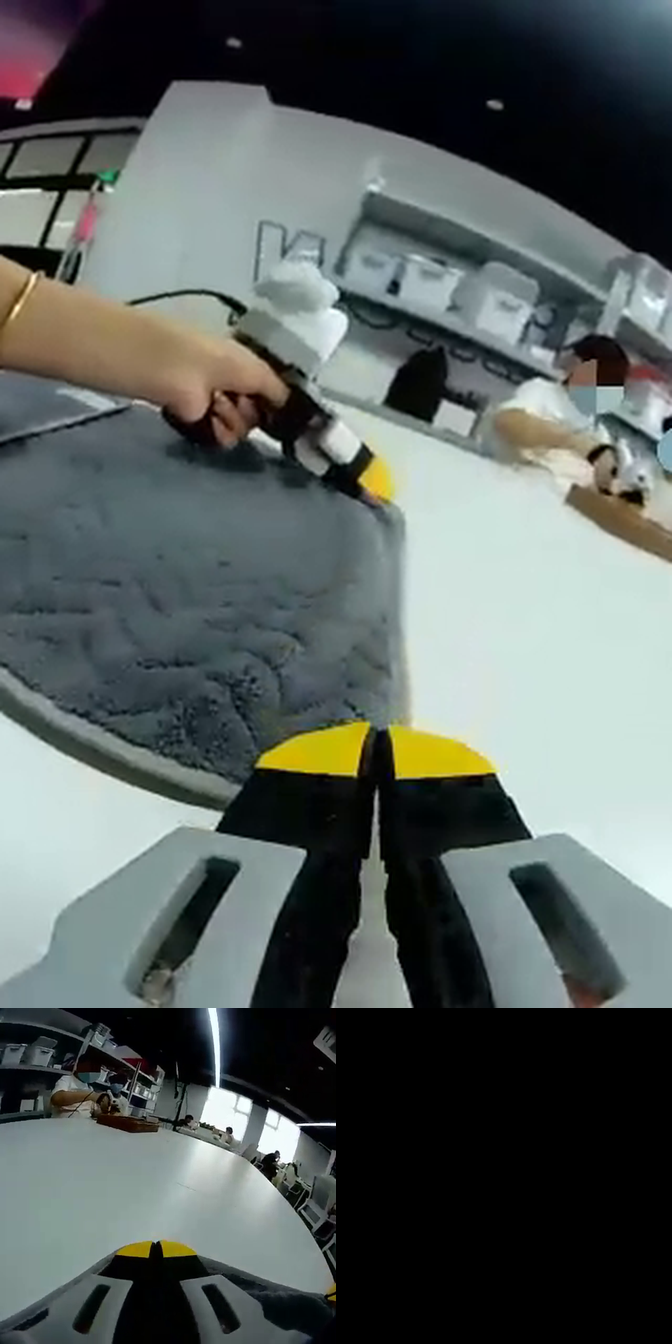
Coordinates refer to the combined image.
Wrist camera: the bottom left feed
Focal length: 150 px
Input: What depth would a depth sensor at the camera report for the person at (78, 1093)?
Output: 82.4 centimetres
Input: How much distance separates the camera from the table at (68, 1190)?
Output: 15.8 centimetres
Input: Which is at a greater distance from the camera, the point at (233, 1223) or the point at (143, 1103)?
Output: The point at (143, 1103)
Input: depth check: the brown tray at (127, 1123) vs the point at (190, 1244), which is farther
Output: The brown tray at (127, 1123)
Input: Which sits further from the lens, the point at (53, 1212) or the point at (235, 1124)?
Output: The point at (235, 1124)
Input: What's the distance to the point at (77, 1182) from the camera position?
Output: 18.1 centimetres
